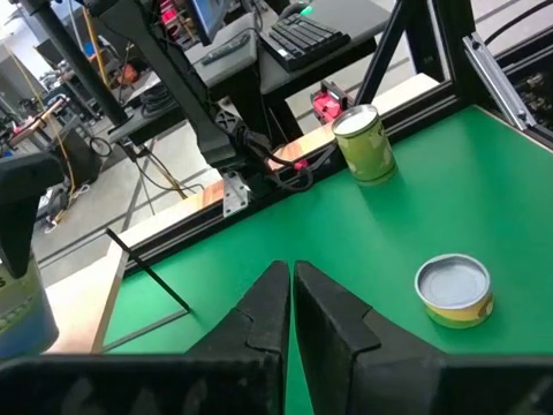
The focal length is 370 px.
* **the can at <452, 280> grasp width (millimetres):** 61
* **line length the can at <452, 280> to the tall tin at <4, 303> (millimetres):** 407
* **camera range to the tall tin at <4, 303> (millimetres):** 324
